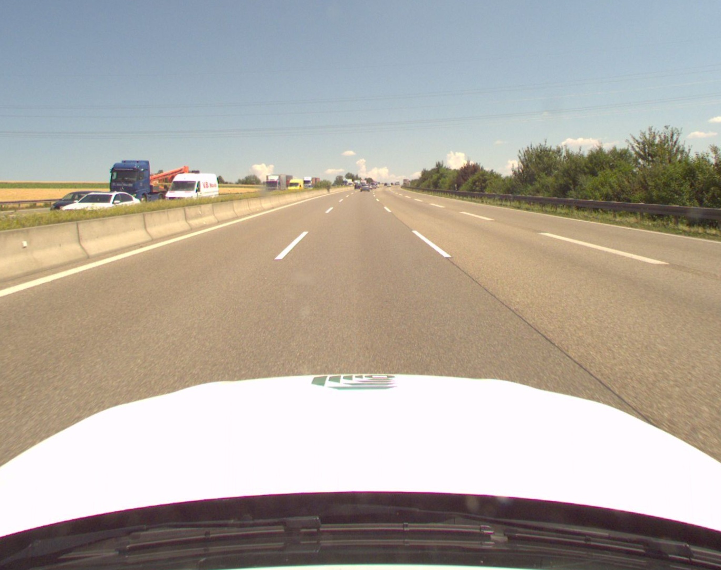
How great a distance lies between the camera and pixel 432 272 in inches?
355

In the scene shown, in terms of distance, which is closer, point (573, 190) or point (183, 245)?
point (183, 245)

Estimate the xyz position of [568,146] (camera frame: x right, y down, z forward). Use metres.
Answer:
(15.43, -10.15, 37.15)

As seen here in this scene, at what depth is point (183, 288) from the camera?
7781mm

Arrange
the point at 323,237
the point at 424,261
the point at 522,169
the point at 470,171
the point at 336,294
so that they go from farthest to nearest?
the point at 470,171
the point at 522,169
the point at 323,237
the point at 424,261
the point at 336,294

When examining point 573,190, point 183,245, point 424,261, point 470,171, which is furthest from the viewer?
point 470,171

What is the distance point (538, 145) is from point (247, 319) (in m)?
41.9

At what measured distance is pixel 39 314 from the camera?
632cm

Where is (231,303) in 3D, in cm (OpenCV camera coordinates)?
(-168, 22, 677)

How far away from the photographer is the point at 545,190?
36640 millimetres

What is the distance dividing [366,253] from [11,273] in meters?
6.72

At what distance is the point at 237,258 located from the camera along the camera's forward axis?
1098 cm

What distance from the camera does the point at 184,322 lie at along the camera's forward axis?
5.90 meters

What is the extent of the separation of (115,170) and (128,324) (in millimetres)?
41224

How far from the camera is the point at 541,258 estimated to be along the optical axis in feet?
35.4

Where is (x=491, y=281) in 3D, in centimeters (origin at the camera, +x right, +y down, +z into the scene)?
(204, -9, 820)

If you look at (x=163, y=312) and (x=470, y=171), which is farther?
(x=470, y=171)

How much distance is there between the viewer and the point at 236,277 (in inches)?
340

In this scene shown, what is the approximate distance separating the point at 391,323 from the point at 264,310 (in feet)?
5.34

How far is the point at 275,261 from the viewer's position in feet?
34.3

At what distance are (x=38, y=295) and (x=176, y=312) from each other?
2668 mm

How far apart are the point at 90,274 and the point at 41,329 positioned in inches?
148

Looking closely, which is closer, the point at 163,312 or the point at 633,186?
the point at 163,312
